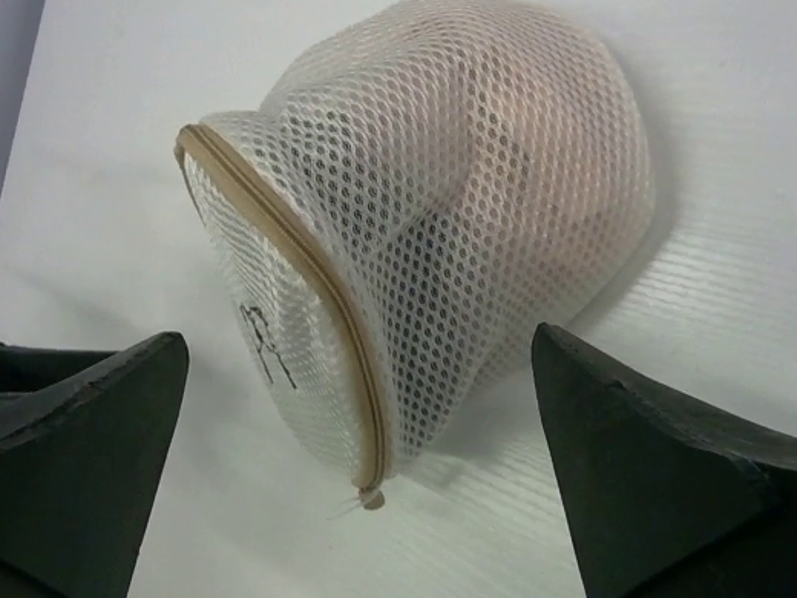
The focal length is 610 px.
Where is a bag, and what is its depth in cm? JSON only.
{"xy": [434, 187], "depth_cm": 20.4}
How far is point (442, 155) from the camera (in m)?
0.20
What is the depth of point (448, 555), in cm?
26.9
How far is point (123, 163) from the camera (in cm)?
48.7
